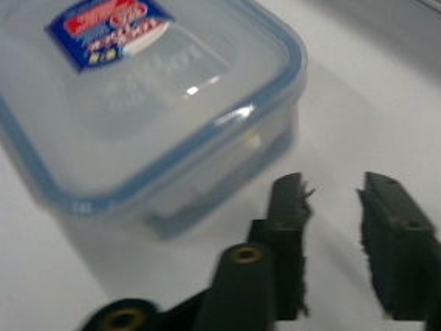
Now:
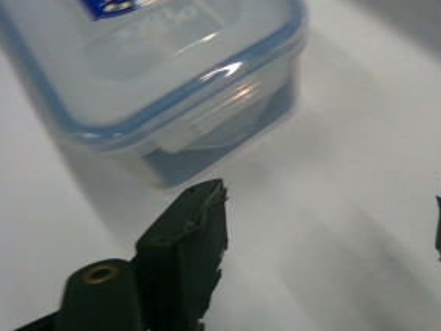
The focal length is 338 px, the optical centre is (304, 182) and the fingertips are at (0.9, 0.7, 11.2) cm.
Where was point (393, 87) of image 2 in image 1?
[392, 115]
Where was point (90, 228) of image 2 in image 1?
[86, 286]
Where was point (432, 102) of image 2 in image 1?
[432, 130]
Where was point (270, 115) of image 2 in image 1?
[269, 156]
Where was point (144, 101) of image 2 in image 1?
[138, 165]
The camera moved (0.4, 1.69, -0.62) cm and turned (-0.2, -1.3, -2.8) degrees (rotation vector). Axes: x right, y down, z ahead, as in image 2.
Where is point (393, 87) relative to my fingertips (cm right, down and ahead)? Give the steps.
Match in image 1: (392, 115)
Lens distortion: small
Without the rotation = (392, 115) rotated by (0.2, 1.3, 2.8) degrees = (404, 118)
Shift in y = 118 − 87 = 31 px
Pixels from centre = 118 − 182 = -64 px
Depth = (focal length × move down − pixels from centre × move ahead) / shift = (338 × 1.69 − (-64) × (-0.62)) / 31 = (571.22 − 39.68) / 31 = 531.54 / 31 = 17.1 cm
Right of the camera = (x − centre x) × depth / focal length = (393 − 304) × 17.1 / 338 = 4.5 cm
Down from the camera = (y − centre y) × depth / focal length = (87 − 182) × 17.1 / 338 = -4.8 cm
From the fingertips = (right, down, depth) − fingertips = (4.5, -4.8, 17.1) − (0.9, 0.7, 11.2) = (3.6, -5.5, 5.9) cm
Would the fingertips close on that exact spot? no
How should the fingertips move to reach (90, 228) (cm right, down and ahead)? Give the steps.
Match in image 1: (86, 286)
Lens distortion: small
Without the rotation = (86, 286) rotated by (0.2, 1.3, 2.8) degrees = (92, 273)
Shift in y = 273 − 228 = 45 px
Pixels from centre = 273 − 182 = 91 px
Depth = (focal length × move down − pixels from centre × move ahead) / shift = (338 × 1.69 − 91 × (-0.62)) / 45 = (571.22 − (-56.42)) / 45 = 627.64 / 45 = 13.9 cm
Right of the camera = (x − centre x) × depth / focal length = (90 − 304) × 13.9 / 338 = -8.8 cm
Down from the camera = (y − centre y) × depth / focal length = (228 − 182) × 13.9 / 338 = 1.9 cm
From the fingertips = (right, down, depth) − fingertips = (-8.8, 1.9, 13.9) − (0.9, 0.7, 11.2) = (-9.7, 1.2, 2.7) cm
Would the fingertips close on that exact spot? no
